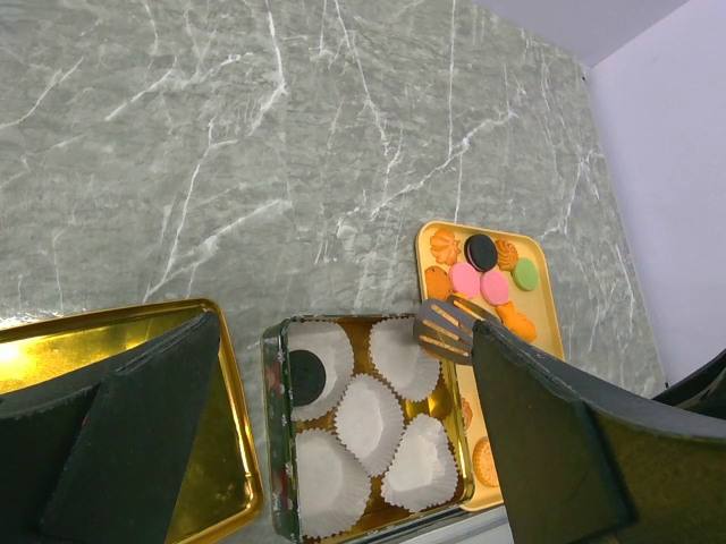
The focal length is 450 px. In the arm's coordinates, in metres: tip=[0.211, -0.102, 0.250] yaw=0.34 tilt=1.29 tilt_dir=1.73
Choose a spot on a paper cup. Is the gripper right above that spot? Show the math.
Paper cup: pixel (369, 416)
Spot straight below the gripper: (188, 386)
Offset right in the picture ≈ 0.153 m
Offset up in the picture ≈ -0.017 m
Picture right, in the arm's axes = (cos(yaw), sin(yaw)) = (cos(0.34), sin(0.34)) = (0.943, 0.333)
Picture up, in the arm's axes = (-sin(yaw), cos(yaw)) = (-0.333, 0.943)
Move = offset right × picture right + offset up × picture up = 0.153 × (0.943, 0.333) + (-0.017) × (-0.333, 0.943) = (0.150, 0.035) m
New position = tip + move = (0.211, -0.102) + (0.150, 0.035) = (0.361, -0.067) m
Distance to move = √(0.150² + 0.035²) = 0.154 m
Lined up (within 0.02 m)? 0.154 ≥ 0.02, so no
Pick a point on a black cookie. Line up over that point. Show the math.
Black cookie: pixel (306, 365)
Spot straight below the gripper: (188, 386)
Offset right in the picture ≈ 0.091 m
Offset up in the picture ≈ 0.022 m
Picture right, in the arm's axes = (cos(yaw), sin(yaw)) = (cos(0.34), sin(0.34)) = (0.943, 0.333)
Picture up, in the arm's axes = (-sin(yaw), cos(yaw)) = (-0.333, 0.943)
Move = offset right × picture right + offset up × picture up = 0.091 × (0.943, 0.333) + 0.022 × (-0.333, 0.943) = (0.078, 0.051) m
New position = tip + move = (0.211, -0.102) + (0.078, 0.051) = (0.289, -0.051) m
Distance to move = √(0.078² + 0.051²) = 0.093 m
Lined up to begin with (within 0.02 m)? 0.093 ≥ 0.02, so no
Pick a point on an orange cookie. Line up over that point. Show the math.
Orange cookie: pixel (445, 246)
Spot straight below the gripper: (188, 386)
Offset right in the picture ≈ 0.260 m
Offset up in the picture ≈ 0.176 m
Picture right, in the arm's axes = (cos(yaw), sin(yaw)) = (cos(0.34), sin(0.34)) = (0.943, 0.333)
Picture up, in the arm's axes = (-sin(yaw), cos(yaw)) = (-0.333, 0.943)
Move = offset right × picture right + offset up × picture up = 0.260 × (0.943, 0.333) + 0.176 × (-0.333, 0.943) = (0.187, 0.253) m
New position = tip + move = (0.211, -0.102) + (0.187, 0.253) = (0.398, 0.151) m
Distance to move = √(0.187² + 0.253²) = 0.315 m
Lined up to begin with (within 0.02 m)? 0.315 ≥ 0.02, so no
